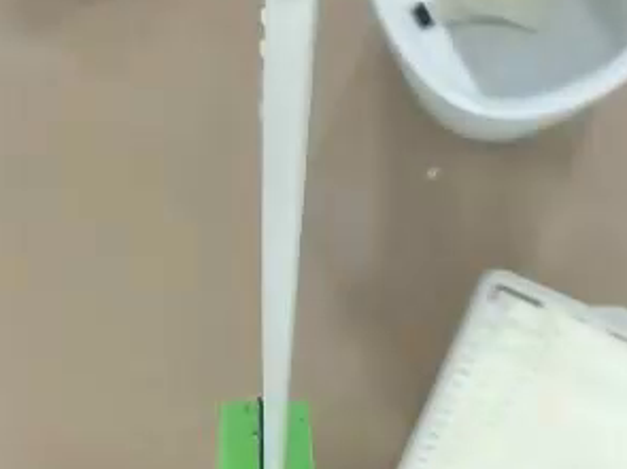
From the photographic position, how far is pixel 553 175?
1.461 ft

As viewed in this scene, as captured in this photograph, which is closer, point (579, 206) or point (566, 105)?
point (566, 105)

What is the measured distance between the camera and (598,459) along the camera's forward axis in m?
0.414

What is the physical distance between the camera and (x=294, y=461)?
0.439 feet

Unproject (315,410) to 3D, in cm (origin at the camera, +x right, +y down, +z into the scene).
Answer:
(0.1, 11.0, 47.5)

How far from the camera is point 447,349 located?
45.9cm

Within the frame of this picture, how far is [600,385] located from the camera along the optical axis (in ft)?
1.351

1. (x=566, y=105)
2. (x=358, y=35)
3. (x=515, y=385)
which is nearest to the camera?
(x=566, y=105)

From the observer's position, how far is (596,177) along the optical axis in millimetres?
441

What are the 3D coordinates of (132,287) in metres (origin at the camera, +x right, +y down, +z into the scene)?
(-0.117, 0.034, 0.493)

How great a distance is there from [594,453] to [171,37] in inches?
14.34

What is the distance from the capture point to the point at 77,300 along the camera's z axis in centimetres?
50.0

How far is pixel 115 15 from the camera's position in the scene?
487mm

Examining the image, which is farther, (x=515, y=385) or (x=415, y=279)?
(x=415, y=279)

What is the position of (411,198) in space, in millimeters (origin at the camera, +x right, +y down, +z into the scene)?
(58, -22, 460)

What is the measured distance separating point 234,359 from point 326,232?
0.327 ft

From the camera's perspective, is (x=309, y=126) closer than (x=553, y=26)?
No

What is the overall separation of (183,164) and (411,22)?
0.671 ft

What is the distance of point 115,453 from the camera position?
0.500m

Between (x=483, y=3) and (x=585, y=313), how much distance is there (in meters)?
0.180

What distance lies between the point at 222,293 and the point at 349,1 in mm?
199

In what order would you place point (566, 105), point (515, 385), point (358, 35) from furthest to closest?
point (358, 35)
point (515, 385)
point (566, 105)

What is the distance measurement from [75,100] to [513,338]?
317 mm
